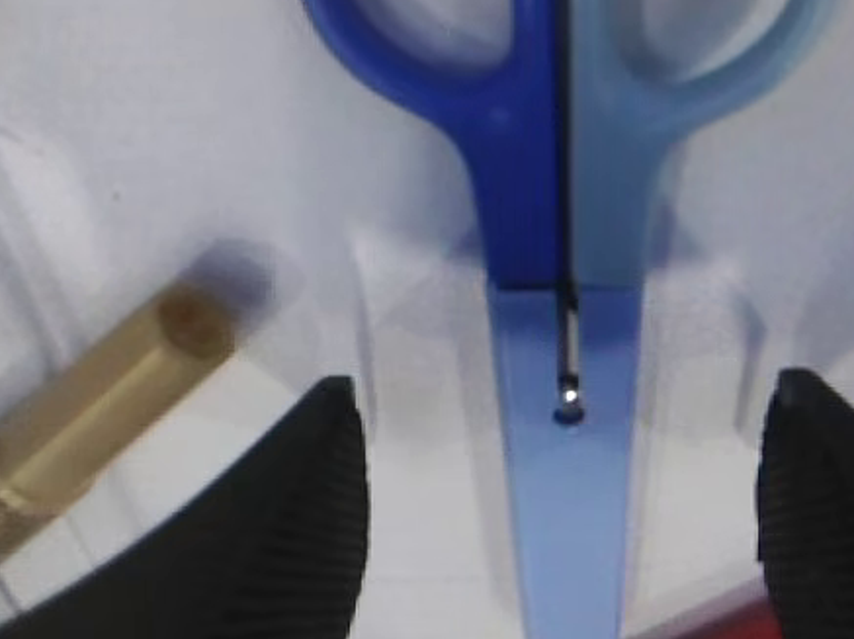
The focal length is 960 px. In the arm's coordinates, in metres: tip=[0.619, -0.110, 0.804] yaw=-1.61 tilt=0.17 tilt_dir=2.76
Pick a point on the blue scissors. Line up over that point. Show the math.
Blue scissors: at (565, 157)
Going straight down, the gripper lands at: (557, 400)
Offset right in the picture ≈ 0.001 m
Offset up in the picture ≈ 0.034 m
Picture right, in the arm's axes = (cos(yaw), sin(yaw)) = (cos(-1.61), sin(-1.61)) = (-0.039, -0.999)
Picture up, in the arm's axes = (-sin(yaw), cos(yaw)) = (0.999, -0.039)
Move = offset right * picture right + offset up * picture up = 0.001 * (-0.039, -0.999) + 0.034 * (0.999, -0.039) = (0.034, -0.002) m
Target = tip + move = (0.619, -0.110) + (0.034, -0.002) = (0.653, -0.112) m
Distance to move = sqrt(0.034^2 + (-0.002)^2) = 0.034 m
Lined up to begin with (within 0.02 m)? 0.034 >= 0.02, so no
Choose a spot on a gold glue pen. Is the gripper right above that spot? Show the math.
Gold glue pen: at (30, 469)
Going straight down, the gripper lands at: (557, 400)
Offset right in the picture ≈ -0.063 m
Offset up in the picture ≈ -0.004 m
Picture right, in the arm's axes = (cos(yaw), sin(yaw)) = (cos(-1.61), sin(-1.61)) = (-0.039, -0.999)
Picture up, in the arm's axes = (-sin(yaw), cos(yaw)) = (0.999, -0.039)
Move = offset right * picture right + offset up * picture up = -0.063 * (-0.039, -0.999) + (-0.004) * (0.999, -0.039) = (-0.002, 0.063) m
Target = tip + move = (0.619, -0.110) + (-0.002, 0.063) = (0.617, -0.047) m
Distance to move = sqrt((-0.002)^2 + 0.063^2) = 0.063 m
Lined up (within 0.02 m)? 0.063 >= 0.02, so no
